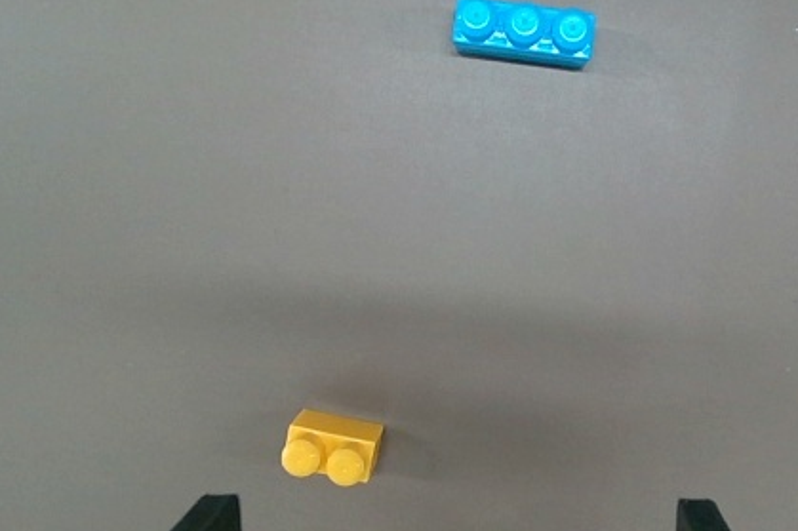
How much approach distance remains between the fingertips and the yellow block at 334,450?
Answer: The yellow block at 334,450: 34 cm.
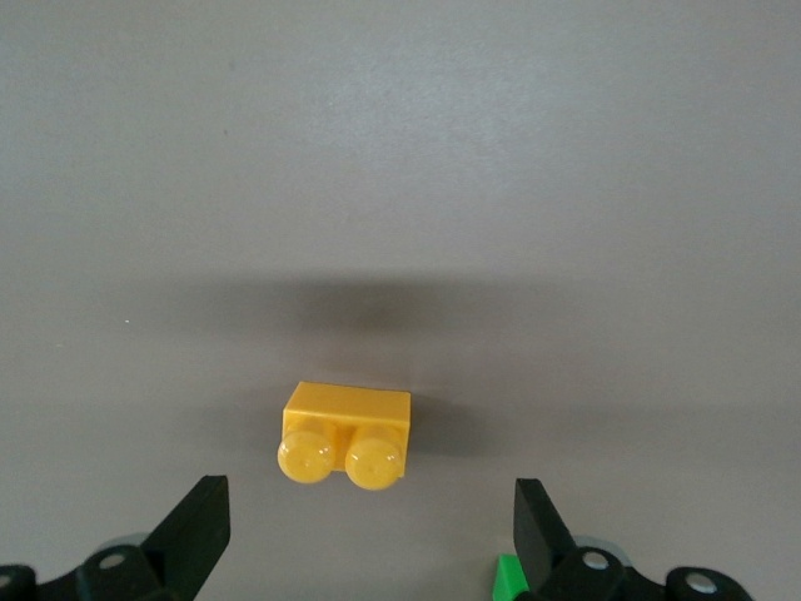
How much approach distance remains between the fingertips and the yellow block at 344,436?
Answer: The yellow block at 344,436: 7 cm.
